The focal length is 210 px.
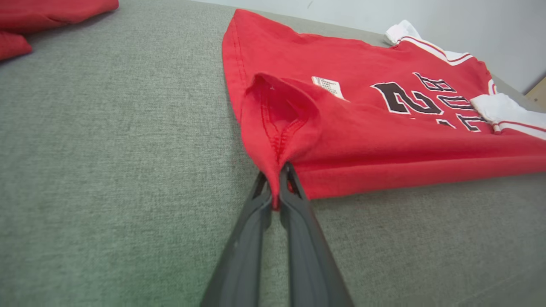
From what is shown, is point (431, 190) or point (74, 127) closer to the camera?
point (74, 127)

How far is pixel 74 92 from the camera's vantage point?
0.420 feet

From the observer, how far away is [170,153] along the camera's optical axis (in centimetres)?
11.8

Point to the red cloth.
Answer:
[51,13]

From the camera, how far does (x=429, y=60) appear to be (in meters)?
0.288

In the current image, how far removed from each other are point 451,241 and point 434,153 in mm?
66

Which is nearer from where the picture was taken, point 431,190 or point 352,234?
point 352,234

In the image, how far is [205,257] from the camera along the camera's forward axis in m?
0.093

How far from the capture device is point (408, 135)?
15.1cm

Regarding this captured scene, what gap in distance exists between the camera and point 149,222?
0.096 meters

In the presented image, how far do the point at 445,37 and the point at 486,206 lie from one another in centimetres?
77.0

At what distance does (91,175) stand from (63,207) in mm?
19

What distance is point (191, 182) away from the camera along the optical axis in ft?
0.365

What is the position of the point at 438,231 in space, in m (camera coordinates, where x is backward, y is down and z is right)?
(-0.131, 0.046, 0.110)

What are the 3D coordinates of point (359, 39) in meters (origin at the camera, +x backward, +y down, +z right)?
(-0.300, -0.186, 0.130)

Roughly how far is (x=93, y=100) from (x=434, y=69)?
0.387 meters

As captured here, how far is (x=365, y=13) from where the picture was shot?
543mm
